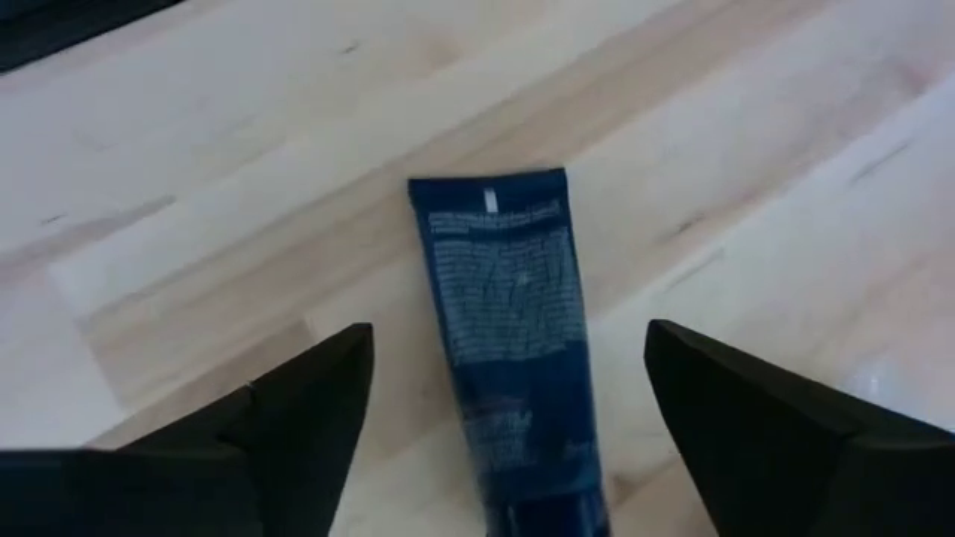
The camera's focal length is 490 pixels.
The approach depth from the fingertips to the blue tube seen at (496, 228) is about 2.6 centimeters.
Laterally, the blue tube seen at (496, 228) lies away from the gripper tips by 0.5 centimeters left.
Aiming the end effector at the blue tube seen at (496, 228) requires, in the camera image, a move up.
